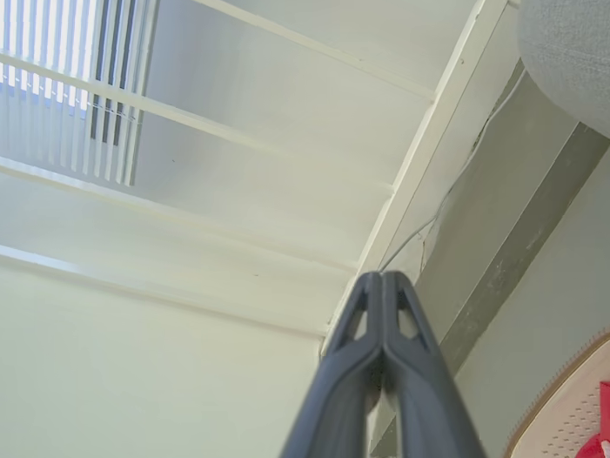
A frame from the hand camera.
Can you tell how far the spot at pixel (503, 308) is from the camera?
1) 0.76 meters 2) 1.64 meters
1
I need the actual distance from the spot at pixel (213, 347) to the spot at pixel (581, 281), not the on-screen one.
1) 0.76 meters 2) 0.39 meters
1
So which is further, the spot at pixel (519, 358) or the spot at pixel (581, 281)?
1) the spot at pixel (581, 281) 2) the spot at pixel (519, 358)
2
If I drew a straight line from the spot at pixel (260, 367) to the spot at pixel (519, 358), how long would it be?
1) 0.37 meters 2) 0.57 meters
2
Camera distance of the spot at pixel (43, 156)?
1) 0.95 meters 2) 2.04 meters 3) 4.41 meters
1
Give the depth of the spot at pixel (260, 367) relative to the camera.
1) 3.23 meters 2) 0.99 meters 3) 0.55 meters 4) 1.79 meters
2
